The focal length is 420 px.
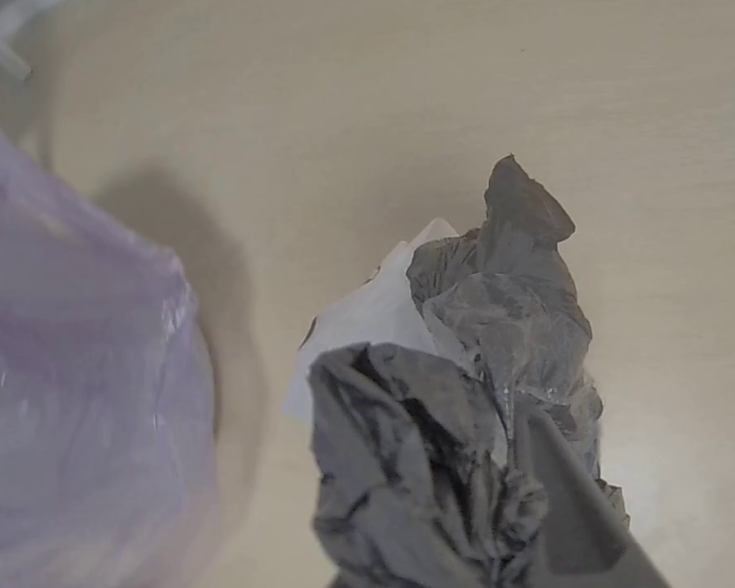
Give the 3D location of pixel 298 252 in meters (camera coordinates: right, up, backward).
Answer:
(-0.050, 0.028, -0.315)

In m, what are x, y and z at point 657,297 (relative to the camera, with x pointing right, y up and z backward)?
(0.166, -0.009, -0.213)

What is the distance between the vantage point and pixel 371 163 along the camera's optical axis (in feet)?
1.00

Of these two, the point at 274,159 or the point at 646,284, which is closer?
the point at 646,284

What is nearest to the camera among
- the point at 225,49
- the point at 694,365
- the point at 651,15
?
the point at 694,365

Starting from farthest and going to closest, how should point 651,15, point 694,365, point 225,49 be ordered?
point 225,49
point 651,15
point 694,365

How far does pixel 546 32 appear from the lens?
270mm

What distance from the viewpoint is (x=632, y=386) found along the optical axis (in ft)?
0.69

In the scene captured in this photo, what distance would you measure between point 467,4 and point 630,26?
5.64 inches

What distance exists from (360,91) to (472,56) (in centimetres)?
9.7

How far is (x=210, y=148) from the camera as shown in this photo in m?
0.38

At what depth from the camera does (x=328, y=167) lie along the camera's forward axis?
320 mm

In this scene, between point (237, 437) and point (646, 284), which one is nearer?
point (646, 284)

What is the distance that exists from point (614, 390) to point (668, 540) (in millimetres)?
94

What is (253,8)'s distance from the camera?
41.1cm

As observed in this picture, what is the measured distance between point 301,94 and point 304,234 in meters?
0.13

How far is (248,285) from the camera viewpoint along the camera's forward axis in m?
0.33

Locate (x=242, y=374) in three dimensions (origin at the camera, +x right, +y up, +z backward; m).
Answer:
(-0.089, -0.058, -0.313)

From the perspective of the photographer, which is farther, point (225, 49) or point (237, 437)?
point (225, 49)

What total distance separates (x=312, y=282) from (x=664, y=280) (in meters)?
0.23

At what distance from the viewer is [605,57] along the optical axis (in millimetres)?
247

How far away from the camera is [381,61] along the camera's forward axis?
1.064 ft

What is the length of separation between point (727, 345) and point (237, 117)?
1.376 feet
